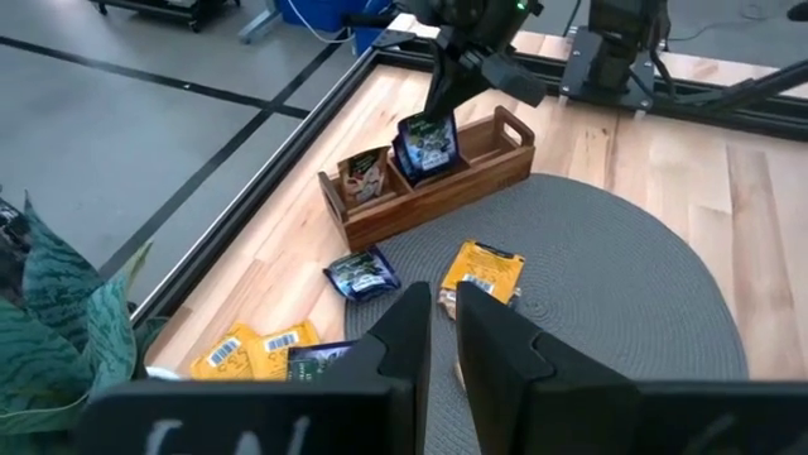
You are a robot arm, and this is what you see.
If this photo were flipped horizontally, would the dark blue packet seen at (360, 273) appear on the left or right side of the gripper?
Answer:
right
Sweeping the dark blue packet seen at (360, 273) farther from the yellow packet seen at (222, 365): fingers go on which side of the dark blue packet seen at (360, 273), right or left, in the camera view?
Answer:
left
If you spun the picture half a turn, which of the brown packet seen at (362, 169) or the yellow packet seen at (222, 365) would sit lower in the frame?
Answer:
the brown packet
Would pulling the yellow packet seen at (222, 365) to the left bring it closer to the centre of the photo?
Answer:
no
